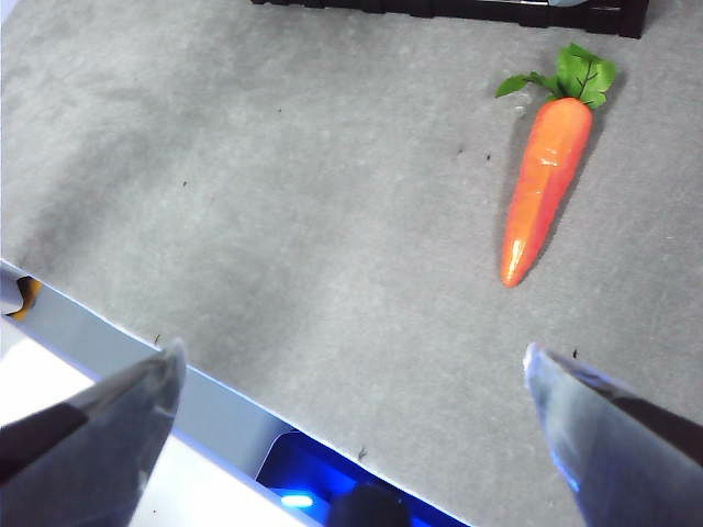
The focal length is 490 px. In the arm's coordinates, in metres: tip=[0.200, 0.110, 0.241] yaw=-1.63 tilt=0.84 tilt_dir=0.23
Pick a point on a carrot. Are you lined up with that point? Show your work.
Carrot: pixel (584, 76)
Going straight down, the gripper lands at: (462, 436)
Gap right in the picture ≈ 0.114 m
Gap up in the picture ≈ 0.243 m
Picture right, in the arm's axes = (cos(yaw), sin(yaw)) = (cos(-1.63), sin(-1.63)) = (-0.059, -0.998)
Picture up, in the arm's axes = (-sin(yaw), cos(yaw)) = (0.998, -0.059)
Move = gap right * picture right + gap up * picture up = 0.114 * (-0.059, -0.998) + 0.243 * (0.998, -0.059) = (0.236, -0.128) m
New position = tip + move = (0.200, 0.110) + (0.236, -0.128) = (0.436, -0.018) m
Length of the move = sqrt(0.236^2 + (-0.128)^2) = 0.268 m
Lined up (within 0.02 m)? 0.268 >= 0.02, so no
